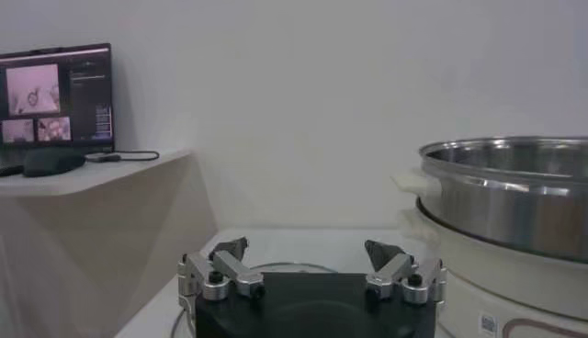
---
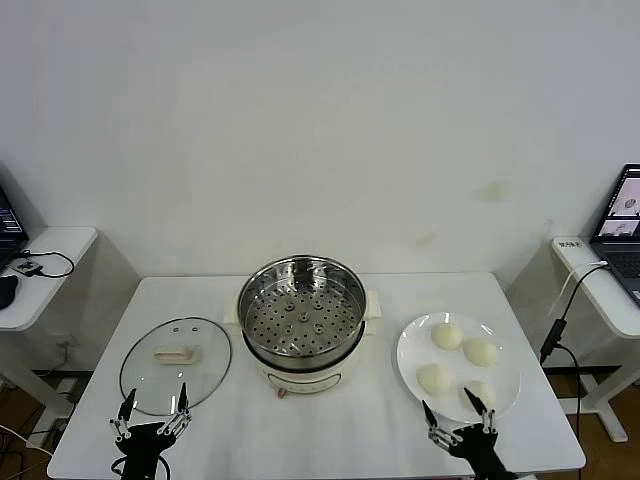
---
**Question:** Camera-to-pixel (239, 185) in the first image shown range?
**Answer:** around 74.4 cm

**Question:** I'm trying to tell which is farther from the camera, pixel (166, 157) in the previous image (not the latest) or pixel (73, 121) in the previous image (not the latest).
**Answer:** pixel (73, 121) in the previous image (not the latest)

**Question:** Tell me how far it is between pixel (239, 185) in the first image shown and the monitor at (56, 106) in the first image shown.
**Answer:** around 50.5 cm

